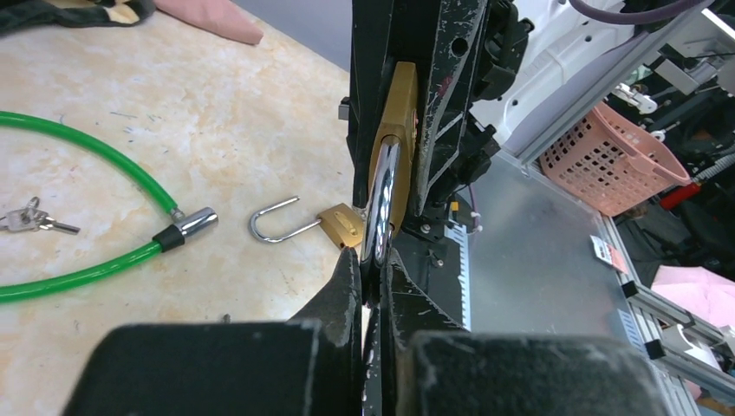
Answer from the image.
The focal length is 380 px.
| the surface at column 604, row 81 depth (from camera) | 725 millimetres |
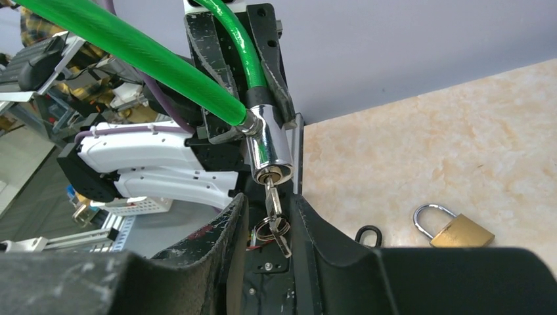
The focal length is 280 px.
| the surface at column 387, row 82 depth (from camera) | 654 millimetres |
